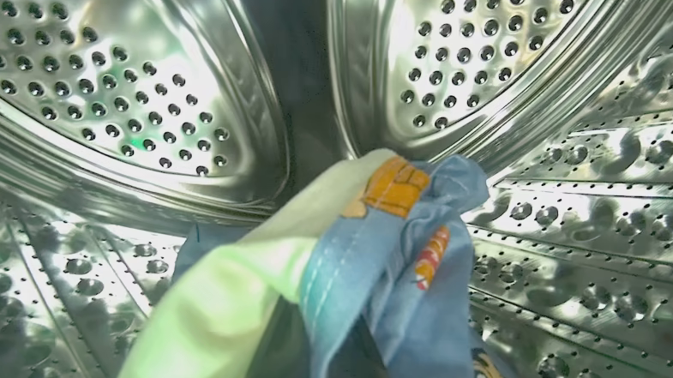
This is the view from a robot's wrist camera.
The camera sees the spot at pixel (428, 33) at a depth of 28.7cm.
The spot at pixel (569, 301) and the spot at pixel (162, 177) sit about 29.8cm from each other.
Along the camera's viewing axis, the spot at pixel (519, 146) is 31.8cm out.
